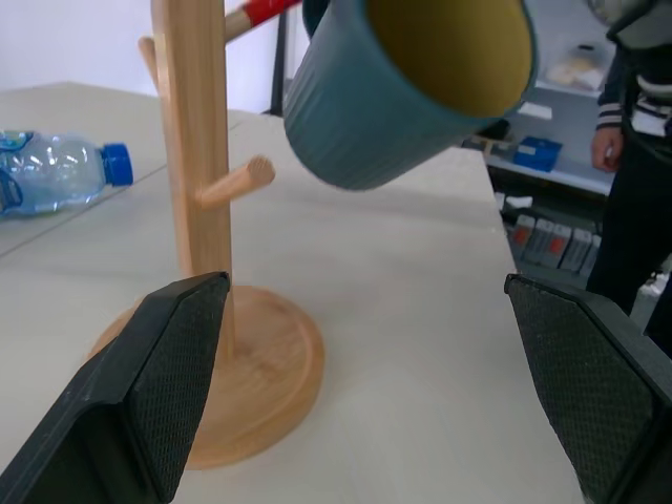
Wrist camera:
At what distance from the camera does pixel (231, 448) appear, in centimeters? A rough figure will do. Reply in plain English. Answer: From the lens, pixel (231, 448) is about 20 centimeters away.
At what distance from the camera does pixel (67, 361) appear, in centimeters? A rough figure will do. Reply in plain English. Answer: From the lens, pixel (67, 361) is about 24 centimeters away.
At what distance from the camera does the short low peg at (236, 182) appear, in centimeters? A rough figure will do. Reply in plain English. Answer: From the lens, the short low peg at (236, 182) is about 16 centimeters away.
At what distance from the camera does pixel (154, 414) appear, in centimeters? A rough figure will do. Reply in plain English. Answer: From the lens, pixel (154, 414) is about 6 centimeters away.
